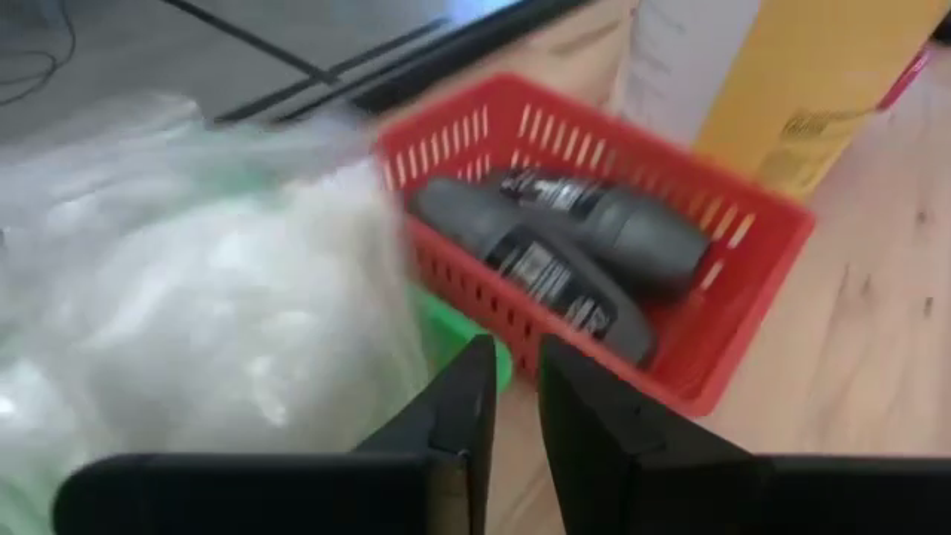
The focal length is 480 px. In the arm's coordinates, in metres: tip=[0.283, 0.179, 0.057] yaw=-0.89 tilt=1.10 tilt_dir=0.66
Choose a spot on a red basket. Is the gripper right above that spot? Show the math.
Red basket: pixel (507, 124)
Going straight down, the gripper lands at: (500, 477)
Error right in the image ≈ 0.006 m
Error up in the image ≈ 0.161 m
Image right, in the arm's axes = (cos(yaw), sin(yaw)) = (cos(-0.89), sin(-0.89)) = (0.629, -0.777)
Image up, in the arm's axes = (-sin(yaw), cos(yaw)) = (0.777, 0.629)
Move = error right · image right + error up · image up = 0.006 · (0.629, -0.777) + 0.161 · (0.777, 0.629) = (0.129, 0.097) m
New position = tip + move = (0.283, 0.179) + (0.129, 0.097) = (0.412, 0.276) m
Distance to move = √(0.129² + 0.097²) = 0.161 m
Lined up (within 0.02 m)? 0.161 ≥ 0.02, so no
